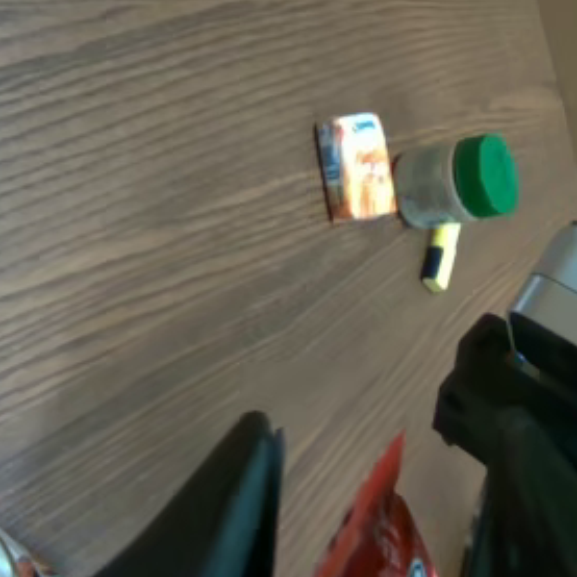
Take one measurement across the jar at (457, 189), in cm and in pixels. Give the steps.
Physical size ≈ 6.3 cm
Edges: (448, 142), (464, 221)
Size in pixels = √((464 − 448)² + (221 − 142)²) = 81 px
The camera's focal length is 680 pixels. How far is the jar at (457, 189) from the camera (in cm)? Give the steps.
Depth = focal length × physical size / size in pixels = 680 × 6.3 / 81 = 52.9 cm
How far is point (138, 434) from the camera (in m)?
0.337
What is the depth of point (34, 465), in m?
0.294
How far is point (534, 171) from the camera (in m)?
0.807
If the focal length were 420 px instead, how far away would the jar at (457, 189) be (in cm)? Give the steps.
Depth = focal length × physical size / size in pixels = 420 × 6.3 / 81 = 32.7 cm
